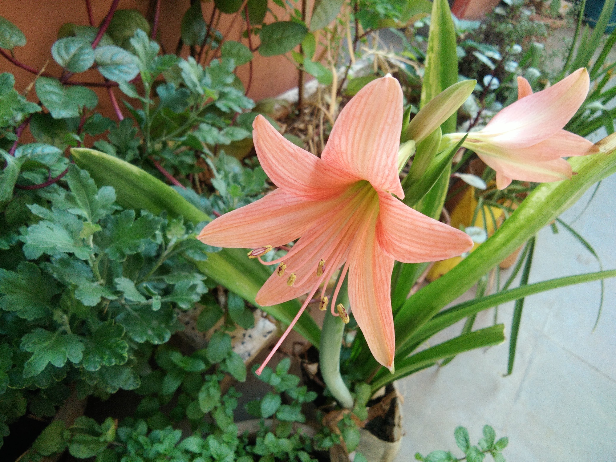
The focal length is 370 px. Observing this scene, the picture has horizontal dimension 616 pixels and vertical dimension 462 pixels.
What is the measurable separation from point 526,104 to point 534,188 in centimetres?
18

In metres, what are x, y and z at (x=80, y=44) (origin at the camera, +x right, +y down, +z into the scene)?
(-0.36, -0.29, 0.59)

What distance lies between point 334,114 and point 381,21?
307 mm

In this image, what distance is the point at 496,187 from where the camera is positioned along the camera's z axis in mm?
1125

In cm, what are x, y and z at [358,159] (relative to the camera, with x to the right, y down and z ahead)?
(4, -6, 31)

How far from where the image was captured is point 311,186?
1.20 feet

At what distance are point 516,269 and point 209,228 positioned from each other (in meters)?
0.82

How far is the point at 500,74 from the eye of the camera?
1453 mm

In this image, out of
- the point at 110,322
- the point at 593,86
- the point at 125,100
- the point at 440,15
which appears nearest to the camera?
the point at 110,322

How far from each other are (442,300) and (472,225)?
2.31 ft

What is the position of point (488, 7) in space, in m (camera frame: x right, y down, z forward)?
(0.90, -1.12, 1.86)

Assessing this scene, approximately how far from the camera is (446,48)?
63 cm

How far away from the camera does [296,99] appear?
4.44ft

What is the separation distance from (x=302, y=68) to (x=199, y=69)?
0.47m

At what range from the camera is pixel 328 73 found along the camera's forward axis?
958mm

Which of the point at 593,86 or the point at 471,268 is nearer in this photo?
the point at 471,268

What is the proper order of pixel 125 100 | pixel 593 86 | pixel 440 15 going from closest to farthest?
1. pixel 440 15
2. pixel 125 100
3. pixel 593 86

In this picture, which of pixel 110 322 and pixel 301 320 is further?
pixel 301 320

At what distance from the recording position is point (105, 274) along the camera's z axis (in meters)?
0.54

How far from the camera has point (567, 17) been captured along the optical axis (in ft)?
4.44

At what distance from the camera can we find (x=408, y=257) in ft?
1.09

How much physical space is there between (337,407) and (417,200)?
0.54m

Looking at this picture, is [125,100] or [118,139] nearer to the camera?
[118,139]
